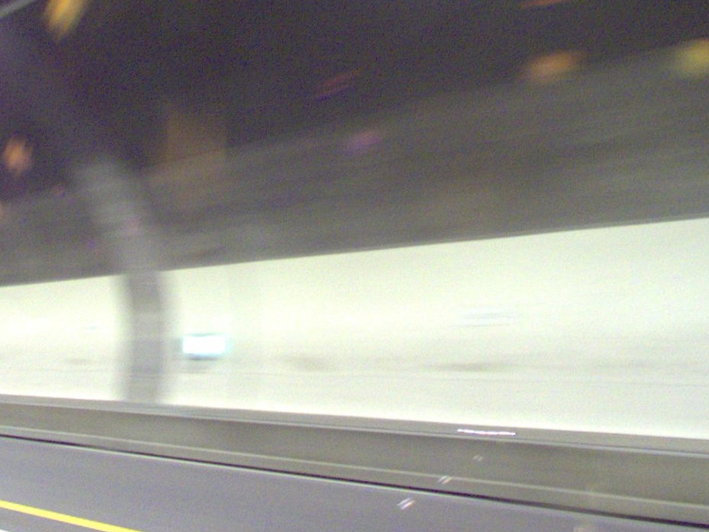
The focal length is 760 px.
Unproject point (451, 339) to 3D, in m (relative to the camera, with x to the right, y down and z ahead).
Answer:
(1.58, 1.23, 13.39)

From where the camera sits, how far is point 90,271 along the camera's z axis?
59.8 feet

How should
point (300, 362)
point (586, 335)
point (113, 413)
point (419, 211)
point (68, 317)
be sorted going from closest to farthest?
point (113, 413) → point (586, 335) → point (419, 211) → point (300, 362) → point (68, 317)

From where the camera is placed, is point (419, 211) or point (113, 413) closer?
point (113, 413)

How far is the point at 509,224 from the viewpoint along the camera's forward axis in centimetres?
1296

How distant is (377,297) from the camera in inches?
560

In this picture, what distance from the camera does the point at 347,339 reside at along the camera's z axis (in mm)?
14431

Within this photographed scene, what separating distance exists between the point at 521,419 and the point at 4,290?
17295 millimetres

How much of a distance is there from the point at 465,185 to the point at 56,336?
11.5 metres

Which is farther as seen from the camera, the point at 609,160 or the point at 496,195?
the point at 496,195

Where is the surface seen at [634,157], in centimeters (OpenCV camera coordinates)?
(383, -144, 1187)

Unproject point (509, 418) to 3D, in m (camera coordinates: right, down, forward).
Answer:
(1.37, 1.35, 7.21)

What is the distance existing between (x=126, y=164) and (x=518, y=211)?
8.23 m

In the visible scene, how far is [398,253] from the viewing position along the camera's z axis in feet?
45.8

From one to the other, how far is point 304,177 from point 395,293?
267 cm

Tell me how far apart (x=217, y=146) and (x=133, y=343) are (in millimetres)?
5327

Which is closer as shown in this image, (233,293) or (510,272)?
(510,272)

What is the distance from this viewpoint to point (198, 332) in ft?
53.8

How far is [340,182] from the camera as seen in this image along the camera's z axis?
1412 cm

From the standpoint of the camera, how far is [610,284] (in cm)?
1227

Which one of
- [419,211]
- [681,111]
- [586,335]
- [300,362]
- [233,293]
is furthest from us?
[233,293]

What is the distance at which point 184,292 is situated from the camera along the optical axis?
16.7m

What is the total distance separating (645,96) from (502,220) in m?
2.62
